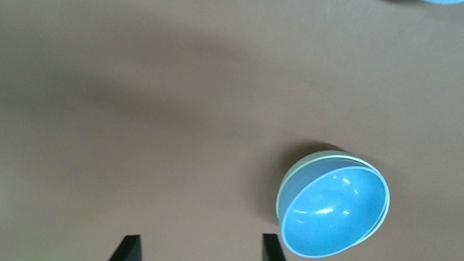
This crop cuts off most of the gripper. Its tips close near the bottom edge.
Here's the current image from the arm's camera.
Operator: Given the gripper's current pointing direction, how far ahead of the fingertips is the blue bowl at pixel (333, 198) (m)?
Robot: 0.255 metres
Operator: You're trying to reach the blue bowl at pixel (333, 198). Move left or right?
Robot: right
